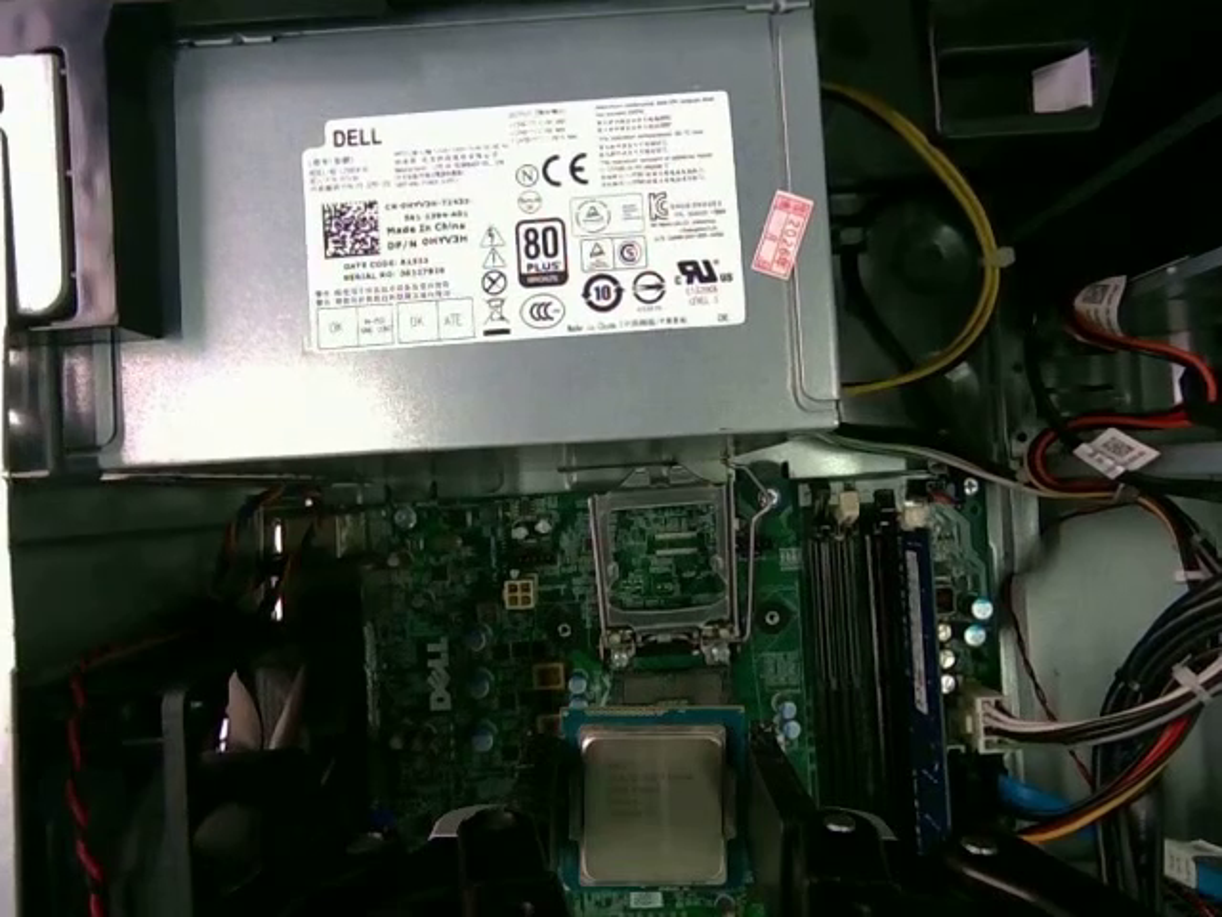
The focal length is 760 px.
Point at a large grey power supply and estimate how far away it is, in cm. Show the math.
Pixel: (472, 228)
Edge pixels: (178, 243), (826, 207)
Size in pixels = sqrt((826 - 178)^2 + (243 - 207)^2) = 649 px
Actual size ≈ 11.7 cm
Distance = focal length * actual size / size in pixels = 760 * 11.7 / 649 = 13.7 cm
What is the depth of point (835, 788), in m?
0.269
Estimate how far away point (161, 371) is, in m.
0.134
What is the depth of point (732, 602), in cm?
27.2
